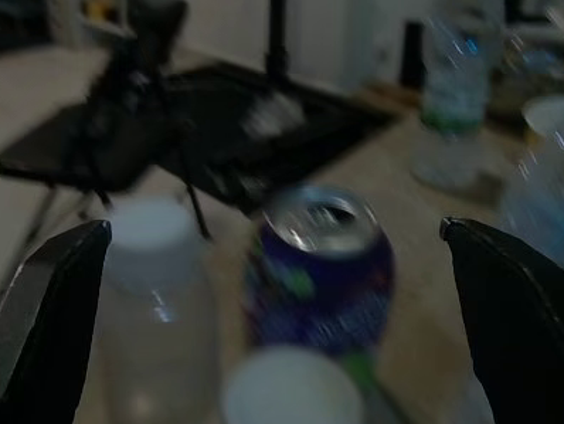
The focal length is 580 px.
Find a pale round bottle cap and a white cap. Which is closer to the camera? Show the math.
Pale round bottle cap: pixel (158, 241), depth ≈ 20.4 cm
White cap: pixel (292, 410), depth ≈ 14.2 cm
Comparison: 14.2 < 20.4
Closer: white cap
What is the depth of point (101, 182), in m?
1.16
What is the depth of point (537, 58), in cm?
59.3
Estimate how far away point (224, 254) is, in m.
0.40
